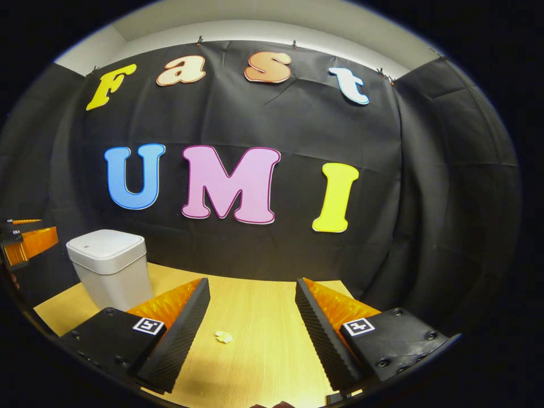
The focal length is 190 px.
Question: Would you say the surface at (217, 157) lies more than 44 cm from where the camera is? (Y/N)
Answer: Y

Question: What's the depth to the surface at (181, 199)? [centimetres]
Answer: 62.1 cm

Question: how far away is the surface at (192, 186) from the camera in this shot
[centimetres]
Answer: 61.0 cm

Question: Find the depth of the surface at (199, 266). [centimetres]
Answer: 71.2 cm

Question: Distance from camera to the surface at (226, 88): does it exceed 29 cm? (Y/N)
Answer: Y

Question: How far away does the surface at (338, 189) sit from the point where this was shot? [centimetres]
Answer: 66.4 cm

